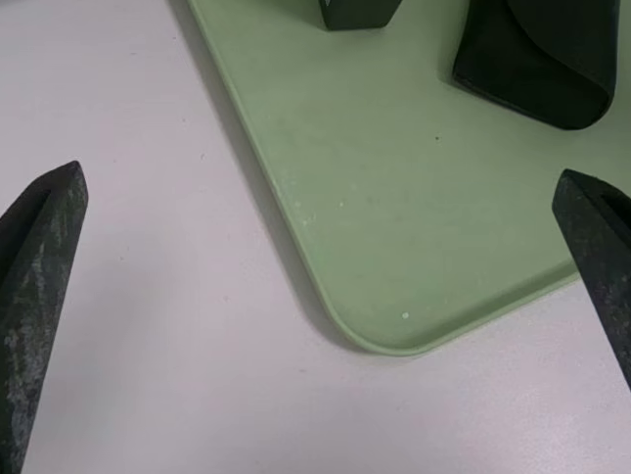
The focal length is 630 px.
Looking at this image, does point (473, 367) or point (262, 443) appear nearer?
point (262, 443)

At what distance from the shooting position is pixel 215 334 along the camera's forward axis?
0.890ft

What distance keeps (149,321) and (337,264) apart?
0.282 ft

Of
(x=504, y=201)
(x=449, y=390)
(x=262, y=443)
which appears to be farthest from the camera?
(x=504, y=201)

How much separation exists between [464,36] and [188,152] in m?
0.147

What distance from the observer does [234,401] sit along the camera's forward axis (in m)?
0.266

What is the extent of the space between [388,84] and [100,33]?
5.61 inches

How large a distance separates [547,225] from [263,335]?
14.6 cm

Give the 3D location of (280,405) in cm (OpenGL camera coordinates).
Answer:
(-1.5, -7.1, -27.0)

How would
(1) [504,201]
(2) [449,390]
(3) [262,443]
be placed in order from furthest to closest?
(1) [504,201] → (2) [449,390] → (3) [262,443]

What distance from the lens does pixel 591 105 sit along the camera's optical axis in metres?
0.300

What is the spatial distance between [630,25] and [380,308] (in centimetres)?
21.3

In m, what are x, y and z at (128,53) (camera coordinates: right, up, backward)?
(-0.090, 0.088, -0.292)

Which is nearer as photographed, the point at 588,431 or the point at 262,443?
the point at 262,443

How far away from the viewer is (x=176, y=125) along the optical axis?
289 mm

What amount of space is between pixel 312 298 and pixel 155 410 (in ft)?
0.269

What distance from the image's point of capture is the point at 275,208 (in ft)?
0.949

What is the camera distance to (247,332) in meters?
0.274

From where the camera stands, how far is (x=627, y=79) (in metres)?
0.339

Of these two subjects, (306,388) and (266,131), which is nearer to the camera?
(306,388)

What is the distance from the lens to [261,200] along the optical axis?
289 millimetres

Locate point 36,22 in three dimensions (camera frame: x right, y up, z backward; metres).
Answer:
(-0.133, 0.103, -0.287)

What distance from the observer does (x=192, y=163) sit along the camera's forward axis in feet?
0.939
